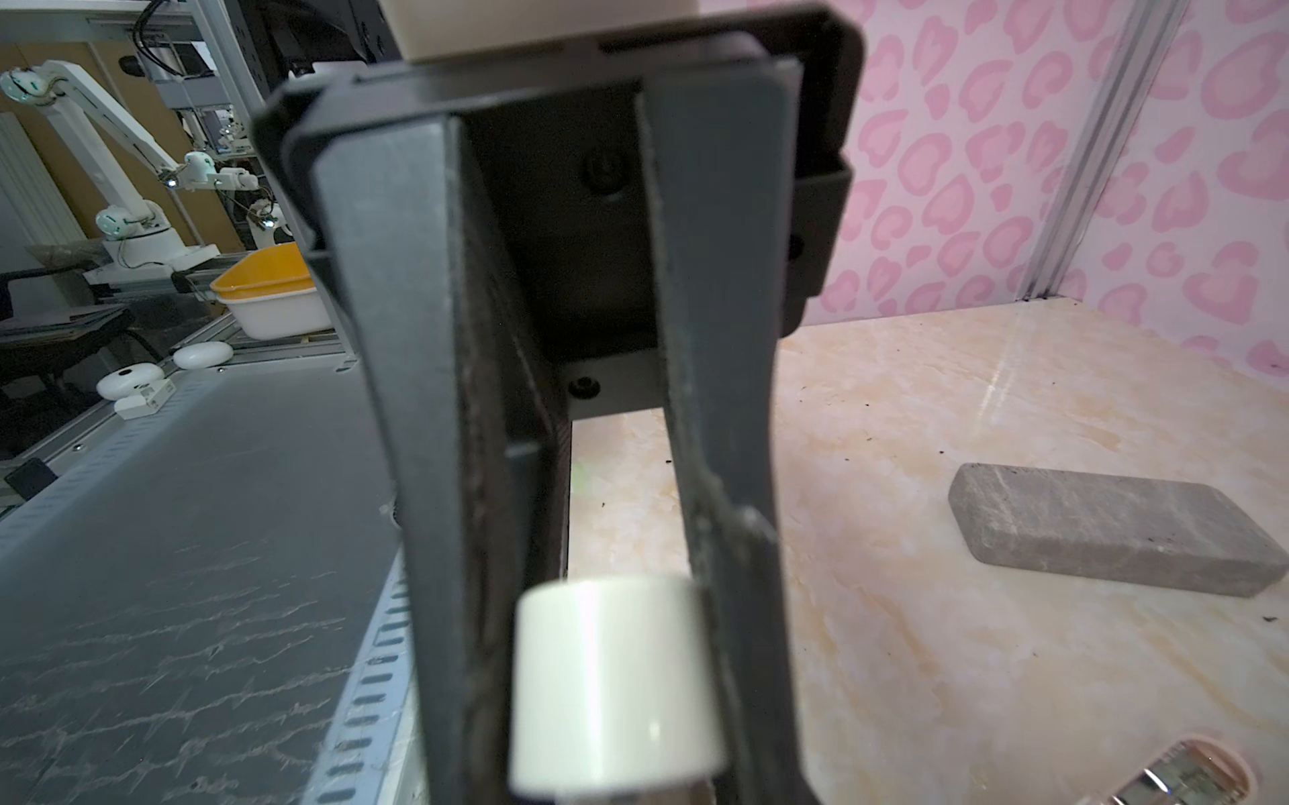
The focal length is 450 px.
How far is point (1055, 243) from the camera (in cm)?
66.2
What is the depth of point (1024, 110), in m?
0.587
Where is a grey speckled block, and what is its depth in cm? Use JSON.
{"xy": [1076, 524], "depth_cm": 29.3}
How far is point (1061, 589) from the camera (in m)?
0.295
